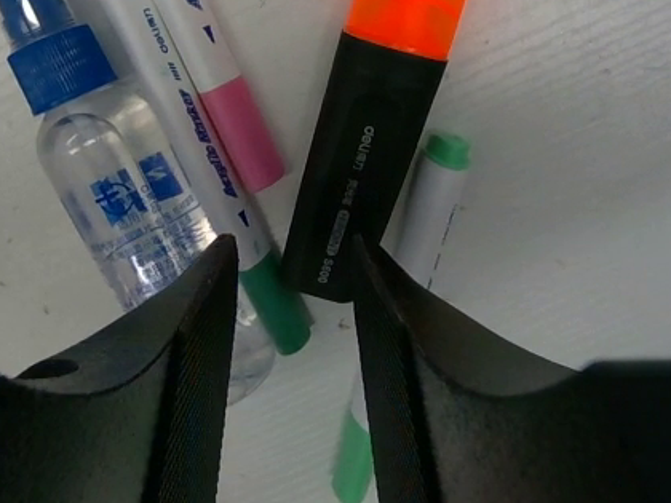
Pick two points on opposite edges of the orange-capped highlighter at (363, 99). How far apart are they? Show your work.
Physical span: about 2.6 cm
Opposite edges: (327, 88), (424, 119)
Apparent span = sqrt((424 - 327)^2 + (119 - 88)^2) = 102 px
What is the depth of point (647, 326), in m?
0.181
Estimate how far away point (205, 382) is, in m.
0.096
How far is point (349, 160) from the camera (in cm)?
16.1
